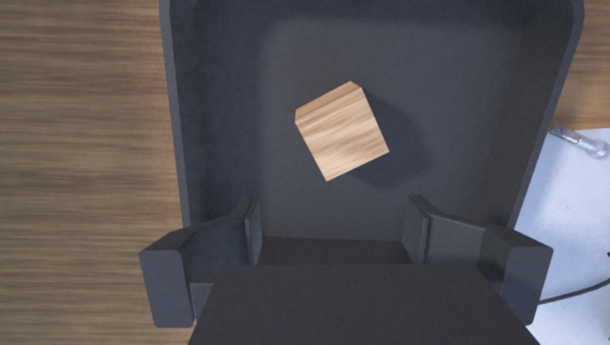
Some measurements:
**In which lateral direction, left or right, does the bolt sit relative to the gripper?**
Right

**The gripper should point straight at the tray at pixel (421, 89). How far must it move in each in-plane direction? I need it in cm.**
Right by 6.6 centimeters, up by 4.9 centimeters

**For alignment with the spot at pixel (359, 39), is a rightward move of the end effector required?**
Yes

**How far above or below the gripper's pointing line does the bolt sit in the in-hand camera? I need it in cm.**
Up by 1.5 centimeters

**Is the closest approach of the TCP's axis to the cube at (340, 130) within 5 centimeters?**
Yes

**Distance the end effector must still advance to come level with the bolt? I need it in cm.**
Approx. 9.2 centimeters

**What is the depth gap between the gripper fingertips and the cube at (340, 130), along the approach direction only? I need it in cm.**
Approx. 5.3 centimeters

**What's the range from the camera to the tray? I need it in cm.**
Approx. 21.0 centimeters

